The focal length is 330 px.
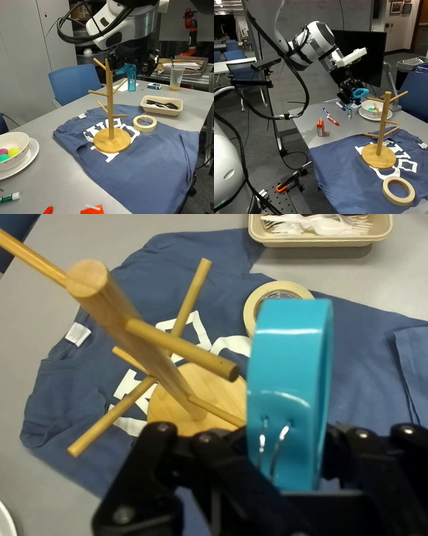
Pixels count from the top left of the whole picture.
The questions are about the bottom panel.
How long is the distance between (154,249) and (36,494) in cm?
43.7

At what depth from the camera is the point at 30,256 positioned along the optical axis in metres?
0.19

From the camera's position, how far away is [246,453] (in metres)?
0.13

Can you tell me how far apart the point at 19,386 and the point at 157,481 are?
538 millimetres

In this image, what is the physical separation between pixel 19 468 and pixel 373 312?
586 mm

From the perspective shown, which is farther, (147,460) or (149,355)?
(149,355)

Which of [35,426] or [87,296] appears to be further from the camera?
[35,426]

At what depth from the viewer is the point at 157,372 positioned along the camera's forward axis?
26.7 cm

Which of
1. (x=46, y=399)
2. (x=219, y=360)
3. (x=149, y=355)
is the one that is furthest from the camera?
(x=46, y=399)

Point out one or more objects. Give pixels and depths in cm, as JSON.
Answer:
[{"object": "teal plastic clip", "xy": [284, 380], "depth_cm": 12.0}]

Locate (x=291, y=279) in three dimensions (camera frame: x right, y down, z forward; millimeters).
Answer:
(127, -158, 538)

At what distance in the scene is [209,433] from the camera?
12.5cm

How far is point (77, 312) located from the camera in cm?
57.5

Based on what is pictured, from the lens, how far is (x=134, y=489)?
95 mm

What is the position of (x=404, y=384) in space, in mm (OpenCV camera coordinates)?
(269, 14, 461)

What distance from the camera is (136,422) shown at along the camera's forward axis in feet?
1.58

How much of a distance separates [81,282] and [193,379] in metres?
0.33

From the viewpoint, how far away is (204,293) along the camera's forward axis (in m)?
0.55
